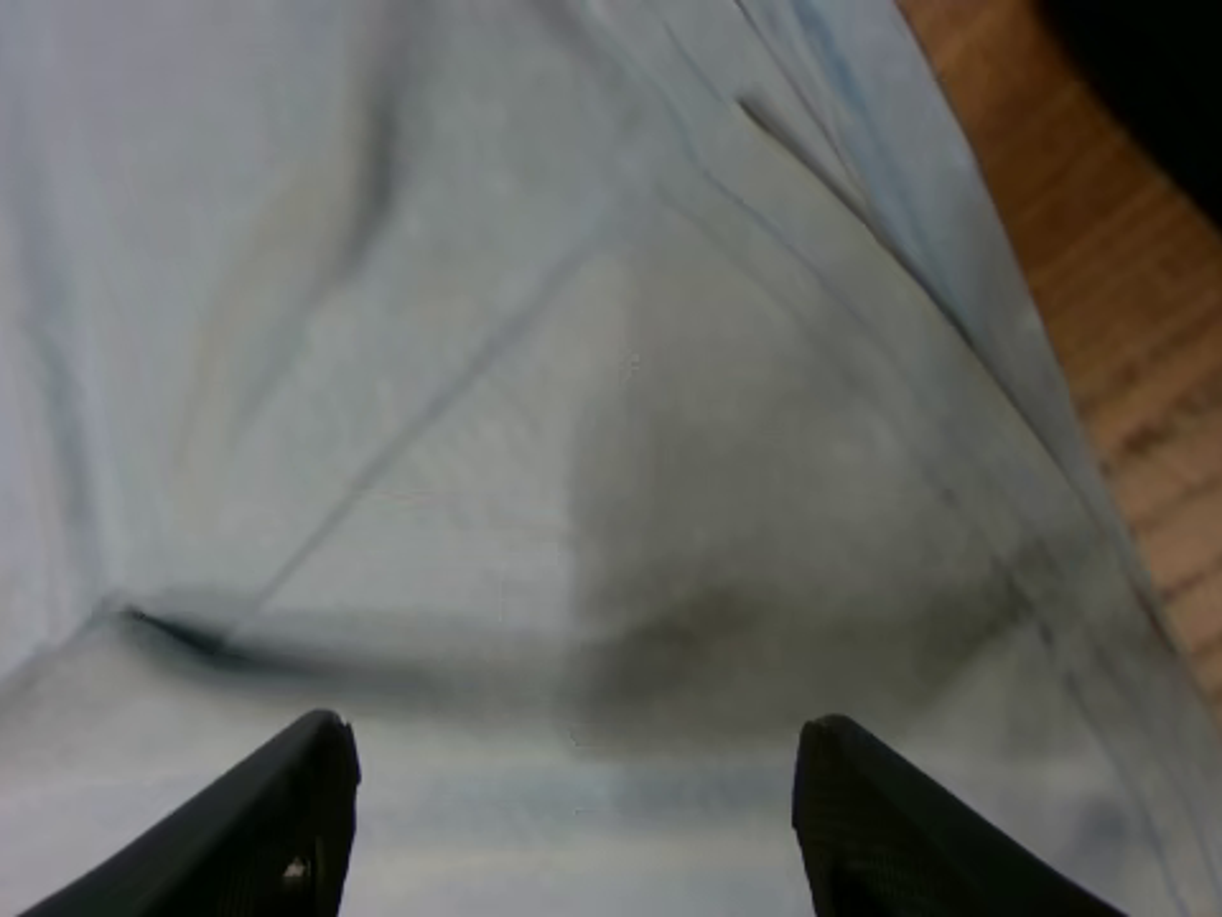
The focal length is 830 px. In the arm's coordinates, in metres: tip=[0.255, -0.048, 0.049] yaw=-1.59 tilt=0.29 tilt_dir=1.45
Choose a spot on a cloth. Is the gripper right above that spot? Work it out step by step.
Cloth: at (278, 306)
Going straight down, the gripper lands at: (670, 526)
Error right in the picture ≈ -0.077 m
Error up in the picture ≈ 0.034 m
Picture right, in the arm's axes = (cos(yaw), sin(yaw)) = (cos(-1.59), sin(-1.59)) = (-0.019, -1.000)
Picture up, in the arm's axes = (-sin(yaw), cos(yaw)) = (1.000, -0.019)
Move = error right · picture right + error up · picture up = -0.077 · (-0.019, -1.000) + 0.034 · (1.000, -0.019) = (0.035, 0.076) m
New position = tip + move = (0.255, -0.048) + (0.035, 0.076) = (0.290, 0.028) m
Distance to move = √(0.035² + 0.076²) = 0.084 m
Lined up (within 0.02 m)? 0.084 ≥ 0.02, so no
